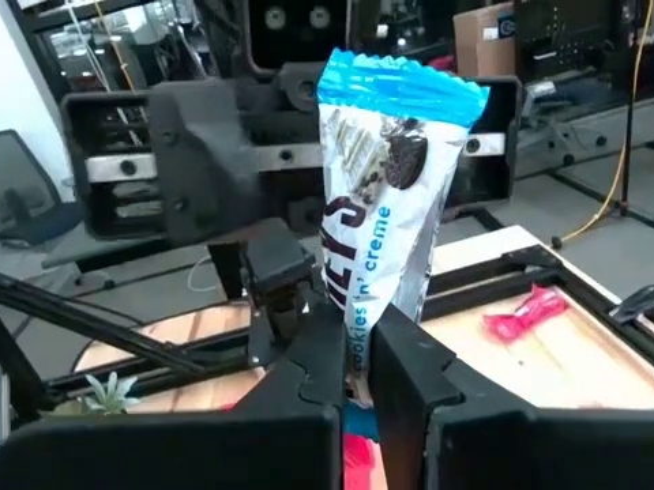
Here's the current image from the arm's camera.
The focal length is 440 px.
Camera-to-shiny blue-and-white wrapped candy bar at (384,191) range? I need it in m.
0.085
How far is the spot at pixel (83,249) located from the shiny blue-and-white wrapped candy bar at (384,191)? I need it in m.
1.101
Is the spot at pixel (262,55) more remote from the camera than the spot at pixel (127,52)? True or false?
false
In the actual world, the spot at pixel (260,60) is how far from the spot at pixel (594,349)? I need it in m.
0.485
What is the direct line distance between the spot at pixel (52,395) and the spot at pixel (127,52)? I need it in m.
3.292
